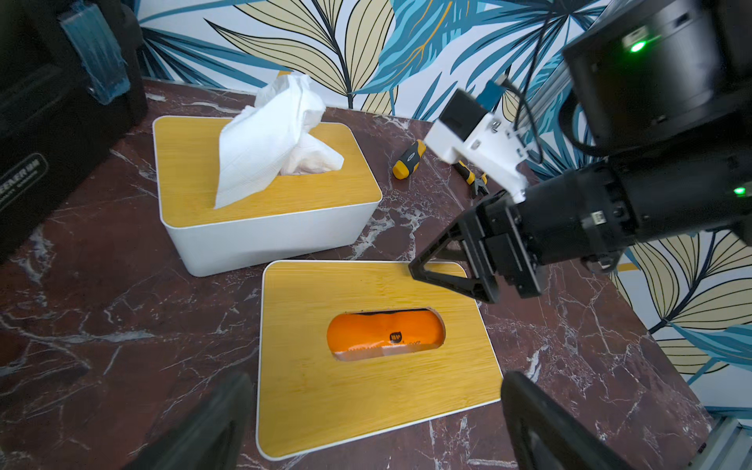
Operator: Give the straight-line distance between the tissue paper at (259, 139) and the tool tip. Roughly is fine. Reply in plain English.
Robot: I'd put it at 18 centimetres.
Operator: Could you tell me how far to the left or right the tissue box at (309, 214) is from the fingers? Roughly is fine. Reply in plain English.
Robot: 7 centimetres to the left, roughly.
Operator: How far forward, along the gripper's axis, is the tissue box at (309, 214) from the tips of the jaws? Roughly is fine. Reply in plain English.
Robot: Roughly 19 centimetres.
